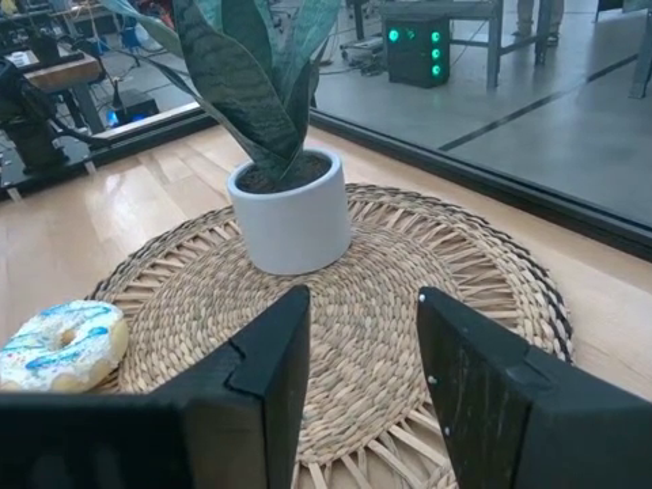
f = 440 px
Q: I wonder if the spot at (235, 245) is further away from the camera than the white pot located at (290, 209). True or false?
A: true
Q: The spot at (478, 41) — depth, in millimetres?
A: 2905 mm
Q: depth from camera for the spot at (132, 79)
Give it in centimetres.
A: 344.3 cm
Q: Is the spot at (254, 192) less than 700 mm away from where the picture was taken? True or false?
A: true
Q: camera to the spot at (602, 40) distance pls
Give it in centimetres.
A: 336.4 cm
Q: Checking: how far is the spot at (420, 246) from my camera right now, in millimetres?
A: 373 mm
